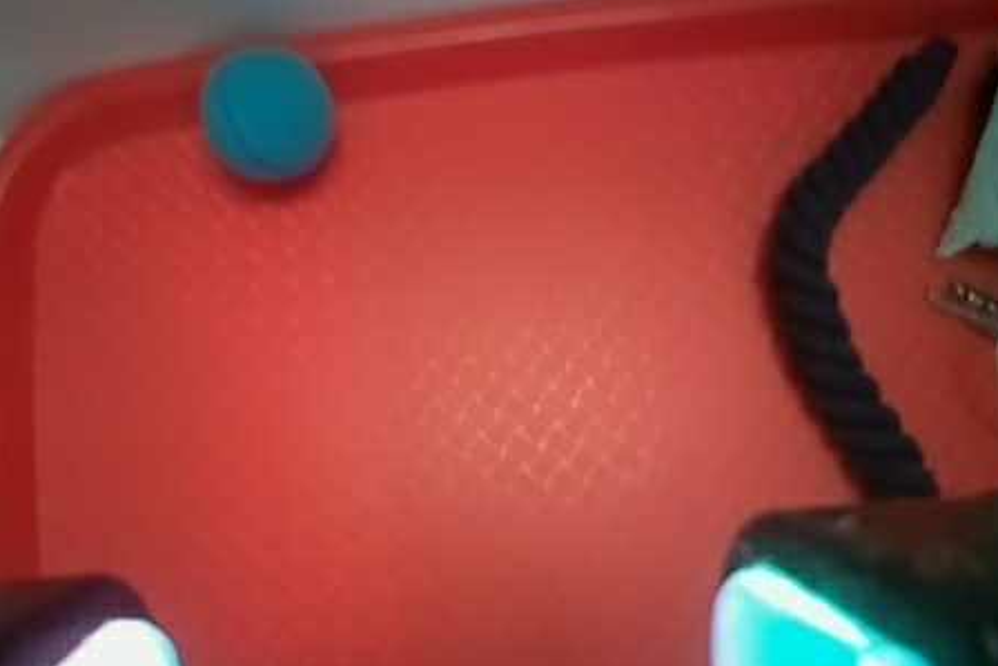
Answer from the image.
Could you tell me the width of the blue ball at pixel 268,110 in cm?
3.9cm
